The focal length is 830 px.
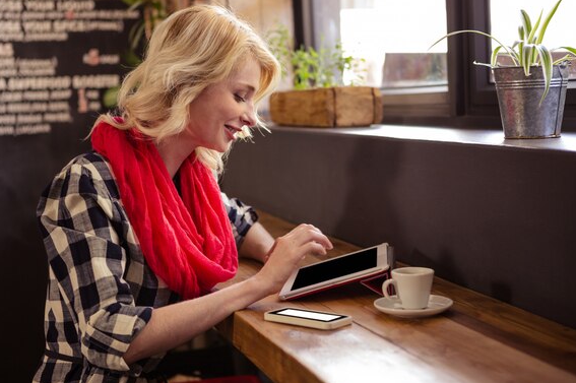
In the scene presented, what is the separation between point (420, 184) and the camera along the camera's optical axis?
73.2 inches

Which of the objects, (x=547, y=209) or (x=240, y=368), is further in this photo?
(x=240, y=368)

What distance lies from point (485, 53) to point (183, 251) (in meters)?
1.05

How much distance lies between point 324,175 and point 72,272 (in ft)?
3.21

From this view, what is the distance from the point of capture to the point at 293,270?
1720mm

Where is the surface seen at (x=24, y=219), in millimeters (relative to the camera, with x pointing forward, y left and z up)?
(3566, 1138, -123)

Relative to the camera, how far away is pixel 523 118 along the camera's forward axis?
67.0 inches

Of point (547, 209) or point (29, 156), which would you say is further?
point (29, 156)

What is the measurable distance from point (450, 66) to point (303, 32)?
3.87 feet

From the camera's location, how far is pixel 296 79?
3.03 meters

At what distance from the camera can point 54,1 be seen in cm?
351

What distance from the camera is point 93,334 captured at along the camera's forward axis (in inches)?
59.1

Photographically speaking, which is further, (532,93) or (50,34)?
(50,34)

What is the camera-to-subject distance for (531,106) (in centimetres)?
170

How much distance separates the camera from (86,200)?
160 cm

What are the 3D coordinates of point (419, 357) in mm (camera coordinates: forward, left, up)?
(1304, -206, -261)

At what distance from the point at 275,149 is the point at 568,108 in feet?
3.47

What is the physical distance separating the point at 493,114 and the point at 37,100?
211 cm

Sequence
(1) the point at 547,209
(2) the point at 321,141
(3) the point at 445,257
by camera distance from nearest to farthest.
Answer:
(1) the point at 547,209
(3) the point at 445,257
(2) the point at 321,141

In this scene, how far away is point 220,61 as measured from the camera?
1754 mm

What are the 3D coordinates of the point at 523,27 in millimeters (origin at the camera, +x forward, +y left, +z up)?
(1722, -491, 341)

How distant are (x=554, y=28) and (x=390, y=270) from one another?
2.62 feet

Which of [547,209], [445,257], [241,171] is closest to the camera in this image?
[547,209]
